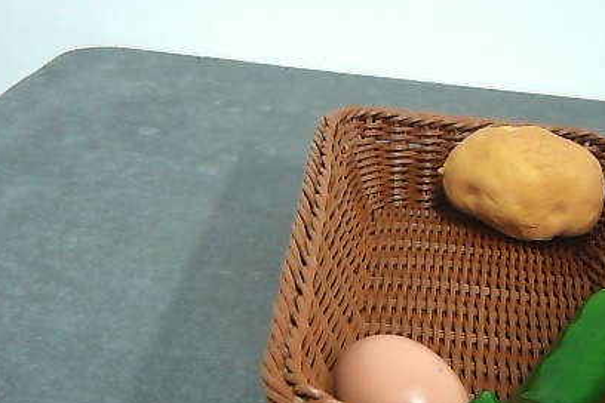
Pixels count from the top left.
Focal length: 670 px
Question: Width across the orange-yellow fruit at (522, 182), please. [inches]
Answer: approximately 2.6 inches

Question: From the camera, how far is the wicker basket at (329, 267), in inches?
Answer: approximately 11.8 inches

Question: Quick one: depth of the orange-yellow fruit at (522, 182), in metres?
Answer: approximately 0.371 metres

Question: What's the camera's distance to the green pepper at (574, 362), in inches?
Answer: approximately 10.8 inches

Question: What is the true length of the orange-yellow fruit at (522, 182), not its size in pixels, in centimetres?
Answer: approximately 9.1 centimetres

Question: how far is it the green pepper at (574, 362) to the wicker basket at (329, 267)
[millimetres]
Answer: approximately 110 millimetres

